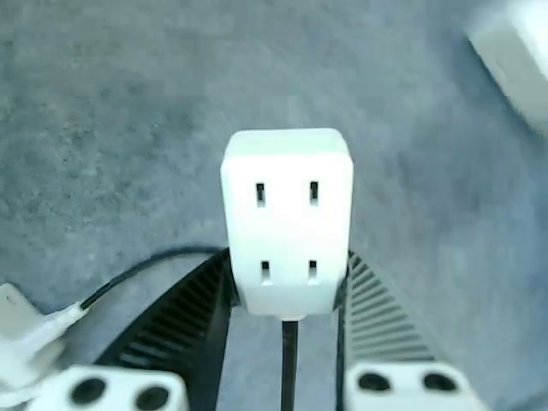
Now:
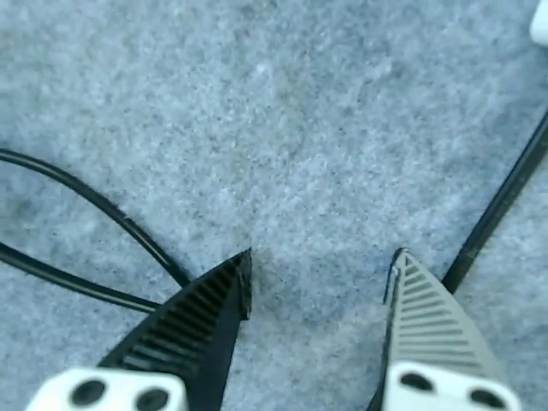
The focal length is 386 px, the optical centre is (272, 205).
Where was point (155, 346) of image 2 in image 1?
on the gripper
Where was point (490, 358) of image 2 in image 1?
on the gripper
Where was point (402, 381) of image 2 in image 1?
on the gripper
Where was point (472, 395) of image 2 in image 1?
on the gripper
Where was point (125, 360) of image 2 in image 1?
on the gripper
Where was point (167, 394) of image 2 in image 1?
on the gripper
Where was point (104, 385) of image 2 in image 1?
on the gripper
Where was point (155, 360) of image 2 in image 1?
on the gripper
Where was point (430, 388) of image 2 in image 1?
on the gripper
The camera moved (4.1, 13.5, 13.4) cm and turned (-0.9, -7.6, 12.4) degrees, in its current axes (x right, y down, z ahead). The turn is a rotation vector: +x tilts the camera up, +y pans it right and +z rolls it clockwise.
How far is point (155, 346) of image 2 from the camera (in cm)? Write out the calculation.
Same point in image 1: it moves with the camera, so can't triangulate
Estimated depth: about 8.7 cm
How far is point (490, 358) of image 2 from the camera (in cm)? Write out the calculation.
Same point in image 1: it moves with the camera, so can't triangulate
Estimated depth: about 7.9 cm
